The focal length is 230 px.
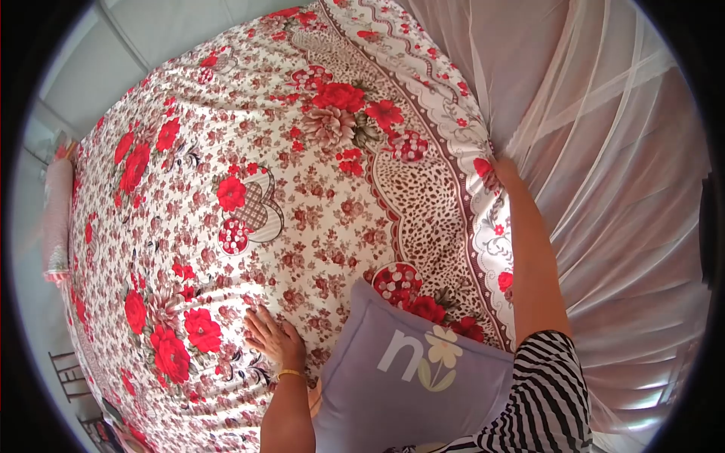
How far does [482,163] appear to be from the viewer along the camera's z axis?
0.445 meters

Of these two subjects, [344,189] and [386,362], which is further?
[344,189]

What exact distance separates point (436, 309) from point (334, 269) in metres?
0.229

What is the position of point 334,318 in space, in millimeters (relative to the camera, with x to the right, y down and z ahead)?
(-61, 179, 444)

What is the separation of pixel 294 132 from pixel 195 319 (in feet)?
1.640

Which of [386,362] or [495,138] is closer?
[386,362]

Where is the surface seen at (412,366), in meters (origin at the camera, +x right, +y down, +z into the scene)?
(0.078, 0.224, 0.329)

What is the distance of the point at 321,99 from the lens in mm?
497

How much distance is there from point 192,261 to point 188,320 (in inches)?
5.75

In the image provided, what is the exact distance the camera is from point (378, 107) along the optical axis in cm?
49.9

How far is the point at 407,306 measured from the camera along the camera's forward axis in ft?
1.448

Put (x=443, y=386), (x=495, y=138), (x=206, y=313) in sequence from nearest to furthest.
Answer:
1. (x=443, y=386)
2. (x=206, y=313)
3. (x=495, y=138)

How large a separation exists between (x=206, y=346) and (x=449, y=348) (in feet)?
1.736

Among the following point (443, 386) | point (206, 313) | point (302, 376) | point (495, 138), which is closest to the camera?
point (443, 386)

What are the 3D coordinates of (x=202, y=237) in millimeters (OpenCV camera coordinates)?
(-371, 15, 437)

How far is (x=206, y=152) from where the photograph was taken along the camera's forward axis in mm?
462

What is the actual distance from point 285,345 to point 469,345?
379 millimetres

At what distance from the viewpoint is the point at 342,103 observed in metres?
0.501

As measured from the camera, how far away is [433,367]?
1.096 ft

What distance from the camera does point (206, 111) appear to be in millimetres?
461

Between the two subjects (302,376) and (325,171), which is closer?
(302,376)

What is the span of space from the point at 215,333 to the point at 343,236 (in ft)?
1.229

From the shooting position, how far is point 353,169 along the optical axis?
0.474 meters
